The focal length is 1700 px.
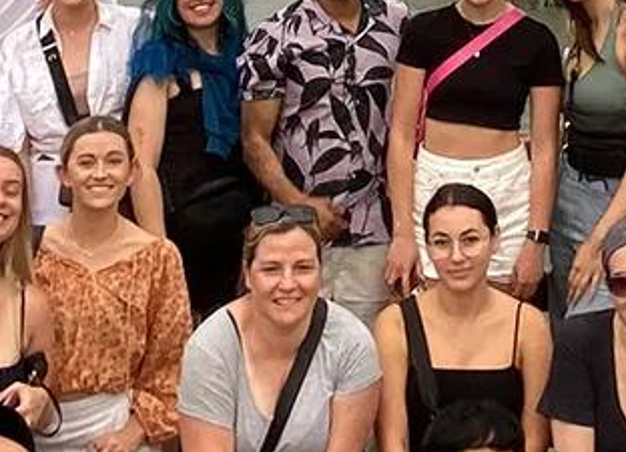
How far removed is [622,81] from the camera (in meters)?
3.55

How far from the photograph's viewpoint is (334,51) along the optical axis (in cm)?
378

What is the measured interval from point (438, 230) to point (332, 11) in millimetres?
960

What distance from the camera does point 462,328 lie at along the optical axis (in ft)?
10.1

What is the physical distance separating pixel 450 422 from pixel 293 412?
71 centimetres

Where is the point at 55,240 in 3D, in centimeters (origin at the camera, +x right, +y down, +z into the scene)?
(-48, 3, 328)

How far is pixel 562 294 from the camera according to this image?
371cm

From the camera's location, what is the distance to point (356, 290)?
385cm

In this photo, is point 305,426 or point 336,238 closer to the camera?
point 305,426

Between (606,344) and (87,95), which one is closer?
(606,344)

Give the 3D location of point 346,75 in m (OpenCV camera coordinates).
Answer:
(0.07, -0.33, 3.79)

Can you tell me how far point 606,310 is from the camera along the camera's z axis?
3.06 metres

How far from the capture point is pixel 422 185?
12.0ft

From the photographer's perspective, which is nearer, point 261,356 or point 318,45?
point 261,356

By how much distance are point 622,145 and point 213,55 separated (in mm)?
904

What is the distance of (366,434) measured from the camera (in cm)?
300

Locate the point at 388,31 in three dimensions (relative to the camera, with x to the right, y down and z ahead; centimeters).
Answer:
(17, -43, 382)

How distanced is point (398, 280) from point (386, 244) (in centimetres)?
15

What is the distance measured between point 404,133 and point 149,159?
54 cm

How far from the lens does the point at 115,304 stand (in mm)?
3215

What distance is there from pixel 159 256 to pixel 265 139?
0.62 m
